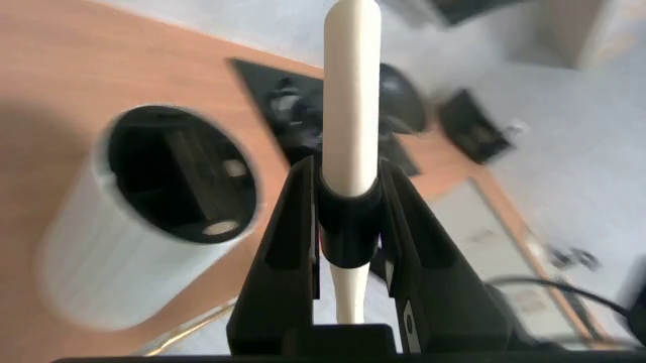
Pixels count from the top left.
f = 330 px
- I need to know which of point 120,16 and point 185,22 is farther from the camera.
- point 185,22
- From this vantage point, how far off is point 637,192? (Unit: cm)
- 119.8 centimeters
- Which is farther away in this picture, point 101,262 or point 554,83?
- point 554,83
- So how far away from us is point 125,343 in this picture? (Unit: cm)
- 34.1 centimeters
- How much is the distance from point 120,16 to point 185,22? (Unit: cm)
- 14.9 centimeters
- Point 554,83 from point 125,343, distance? (Unit: cm)
- 167.3 centimeters
